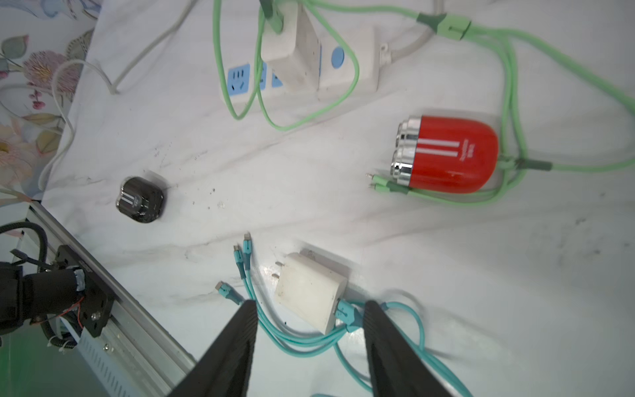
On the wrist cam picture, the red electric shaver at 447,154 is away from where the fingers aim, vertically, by 34 mm up.
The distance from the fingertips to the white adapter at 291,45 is 174 mm.
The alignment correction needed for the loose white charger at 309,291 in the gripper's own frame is 2 mm left and 83 mm down.
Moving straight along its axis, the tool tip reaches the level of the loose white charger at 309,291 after 83 mm.
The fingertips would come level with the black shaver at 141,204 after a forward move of 216 mm.
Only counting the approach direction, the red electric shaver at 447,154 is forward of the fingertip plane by 102 mm.
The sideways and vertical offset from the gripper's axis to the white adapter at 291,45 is 16 mm left and 105 mm up.
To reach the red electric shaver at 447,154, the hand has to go right.
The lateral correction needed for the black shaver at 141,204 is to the left.
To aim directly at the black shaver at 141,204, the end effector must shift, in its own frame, down.
